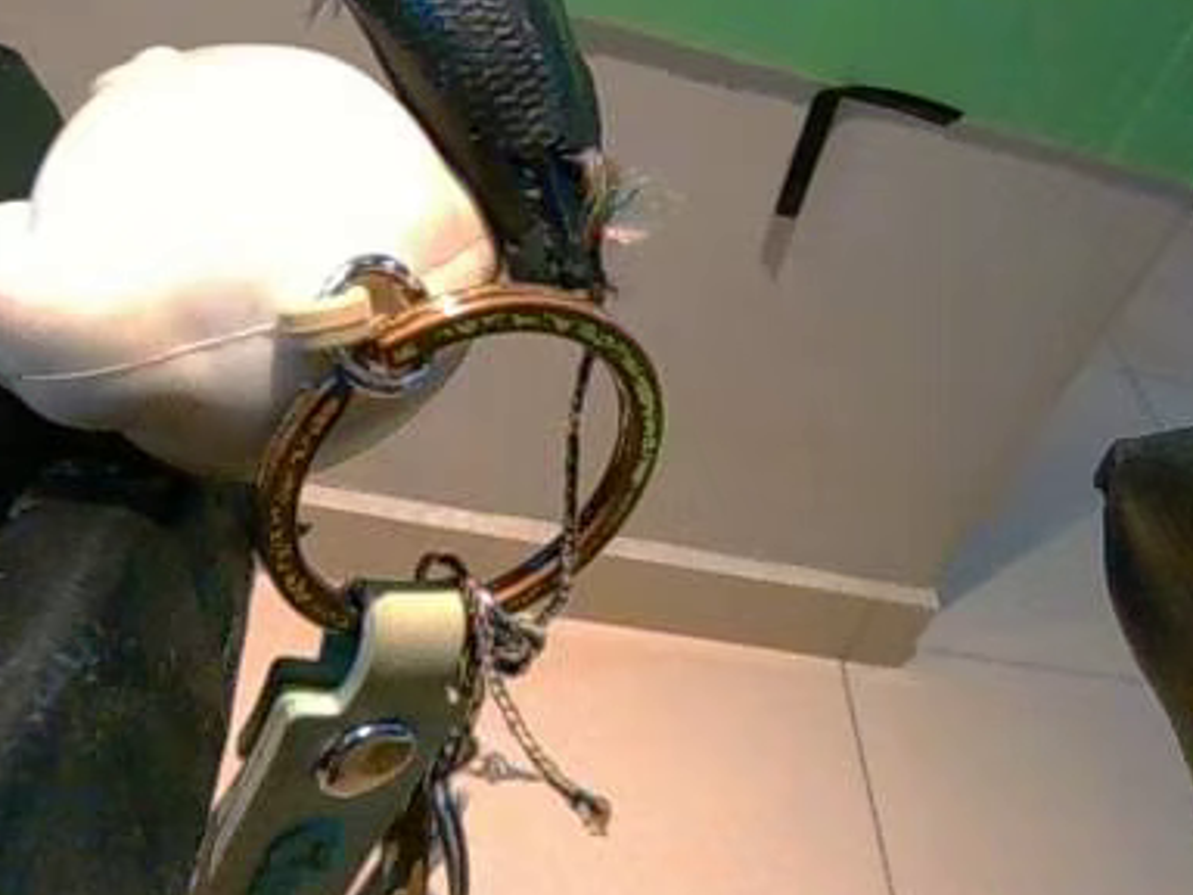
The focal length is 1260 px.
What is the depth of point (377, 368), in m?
0.081
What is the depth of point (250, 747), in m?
0.087
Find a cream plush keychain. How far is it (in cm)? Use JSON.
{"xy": [163, 299], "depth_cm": 7.9}
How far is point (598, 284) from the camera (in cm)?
9.0
